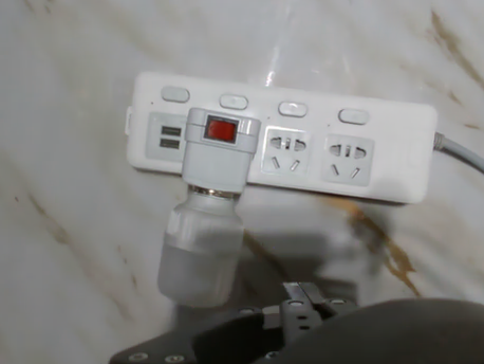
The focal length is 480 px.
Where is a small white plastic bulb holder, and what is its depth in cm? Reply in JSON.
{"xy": [205, 229], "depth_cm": 28.4}
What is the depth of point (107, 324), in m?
0.378
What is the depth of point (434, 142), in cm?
35.0
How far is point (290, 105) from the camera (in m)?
0.333
